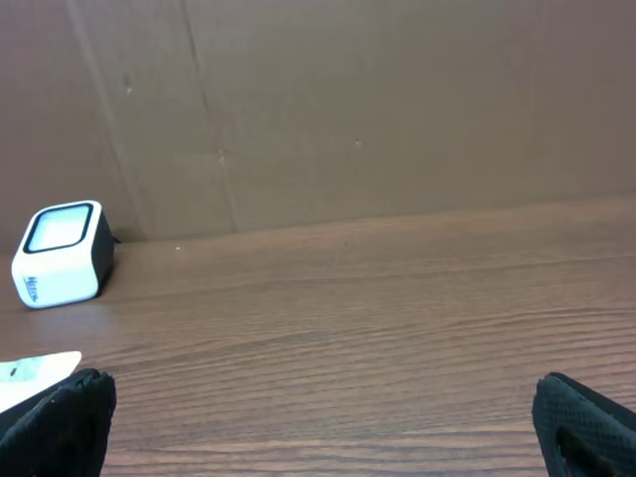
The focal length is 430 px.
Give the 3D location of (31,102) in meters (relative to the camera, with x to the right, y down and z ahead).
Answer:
(-0.390, -0.185, 0.593)

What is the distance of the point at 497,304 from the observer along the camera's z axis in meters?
0.412

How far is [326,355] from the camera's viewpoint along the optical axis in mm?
379

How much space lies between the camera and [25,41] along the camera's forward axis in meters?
0.558

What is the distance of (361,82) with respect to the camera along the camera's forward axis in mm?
560

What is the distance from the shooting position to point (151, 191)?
25.22 inches

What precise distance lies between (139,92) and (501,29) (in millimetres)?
475

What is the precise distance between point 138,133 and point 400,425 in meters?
0.513

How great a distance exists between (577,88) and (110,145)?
2.103ft

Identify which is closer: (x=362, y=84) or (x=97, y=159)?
(x=362, y=84)

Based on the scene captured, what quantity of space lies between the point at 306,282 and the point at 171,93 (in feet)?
1.035

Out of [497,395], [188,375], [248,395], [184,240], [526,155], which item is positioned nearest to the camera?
[497,395]

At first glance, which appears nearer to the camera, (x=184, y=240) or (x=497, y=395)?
(x=497, y=395)

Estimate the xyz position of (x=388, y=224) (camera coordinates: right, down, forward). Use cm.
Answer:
(10.1, -2.0, 60.6)

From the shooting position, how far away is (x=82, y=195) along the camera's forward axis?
65.0cm

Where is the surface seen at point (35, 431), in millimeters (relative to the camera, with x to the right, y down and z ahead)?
(-47, 32, 73)

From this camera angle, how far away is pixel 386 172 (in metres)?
0.611

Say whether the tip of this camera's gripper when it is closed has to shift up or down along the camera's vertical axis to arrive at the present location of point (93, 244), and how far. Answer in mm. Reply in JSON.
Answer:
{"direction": "up", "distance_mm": 27}

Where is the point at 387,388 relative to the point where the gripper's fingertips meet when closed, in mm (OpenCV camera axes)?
(52, 83, 241)

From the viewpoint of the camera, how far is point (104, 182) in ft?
2.096

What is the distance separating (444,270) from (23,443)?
0.450 metres

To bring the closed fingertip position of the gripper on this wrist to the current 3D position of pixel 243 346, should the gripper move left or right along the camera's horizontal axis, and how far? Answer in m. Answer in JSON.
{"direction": "left", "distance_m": 0.073}

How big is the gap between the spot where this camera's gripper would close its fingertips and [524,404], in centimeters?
26.8

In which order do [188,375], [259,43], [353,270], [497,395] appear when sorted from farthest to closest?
[259,43] > [353,270] > [188,375] > [497,395]

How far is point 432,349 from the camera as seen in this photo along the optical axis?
367 mm

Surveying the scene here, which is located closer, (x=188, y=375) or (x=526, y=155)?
(x=188, y=375)

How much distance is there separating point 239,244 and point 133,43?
0.293 m
